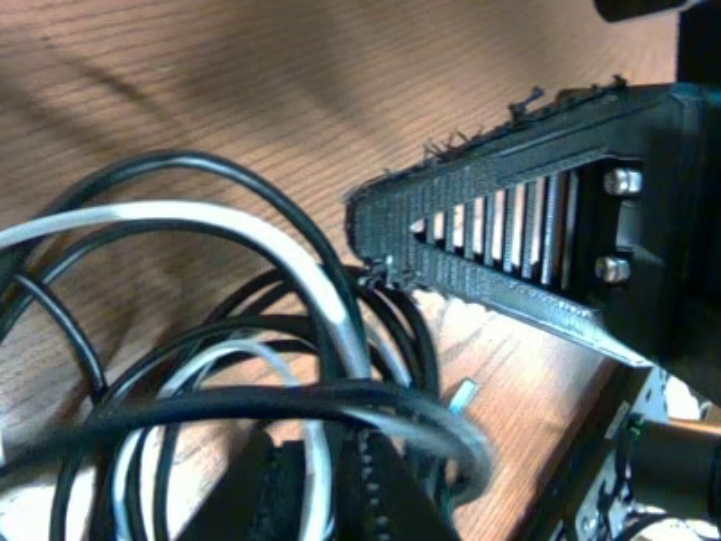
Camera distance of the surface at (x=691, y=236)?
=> Approximately 13.3 cm.
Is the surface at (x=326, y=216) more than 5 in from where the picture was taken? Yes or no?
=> Yes
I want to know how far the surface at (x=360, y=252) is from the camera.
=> It's roughly 14.3 cm from the lens.
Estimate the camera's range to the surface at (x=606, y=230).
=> I'd estimate 14.1 cm.
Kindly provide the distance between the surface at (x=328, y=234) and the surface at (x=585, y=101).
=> Around 13.3 cm, point to point.
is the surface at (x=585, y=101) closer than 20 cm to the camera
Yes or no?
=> Yes
